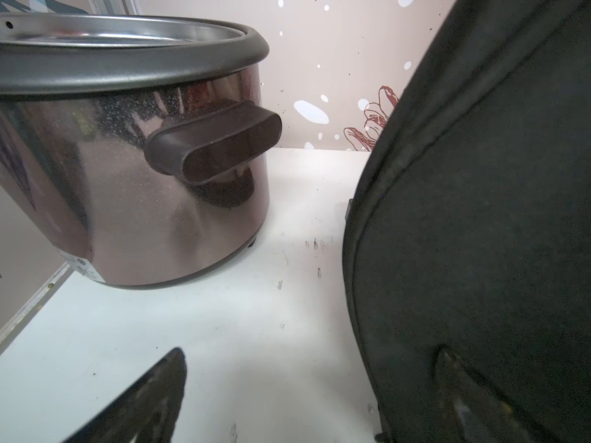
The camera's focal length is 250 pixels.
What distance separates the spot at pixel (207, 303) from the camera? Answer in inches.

Looks like 8.9 inches.

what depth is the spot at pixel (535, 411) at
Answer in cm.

8.0 centimeters.

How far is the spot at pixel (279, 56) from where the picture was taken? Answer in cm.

I'd estimate 39.0 centimeters.

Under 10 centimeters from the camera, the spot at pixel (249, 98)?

Nope

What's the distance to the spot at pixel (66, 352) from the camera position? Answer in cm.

It's 20.1 centimeters away.

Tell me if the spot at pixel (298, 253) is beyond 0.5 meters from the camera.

Nope

